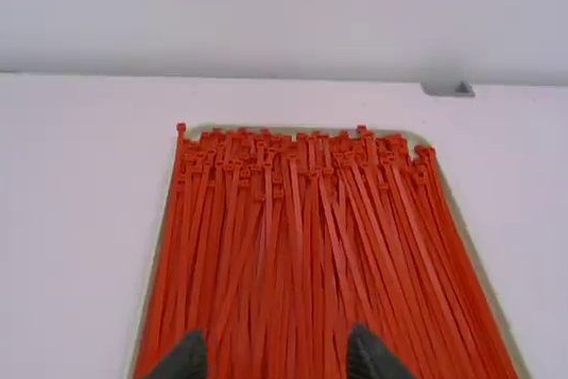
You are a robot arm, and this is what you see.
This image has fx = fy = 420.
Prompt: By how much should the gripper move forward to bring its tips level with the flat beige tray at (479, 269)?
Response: 20.3 cm.

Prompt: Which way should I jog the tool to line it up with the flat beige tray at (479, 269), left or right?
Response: Right.

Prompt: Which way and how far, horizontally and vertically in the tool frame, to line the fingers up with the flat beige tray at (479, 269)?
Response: 16.4 cm to the right, 12.6 cm down.

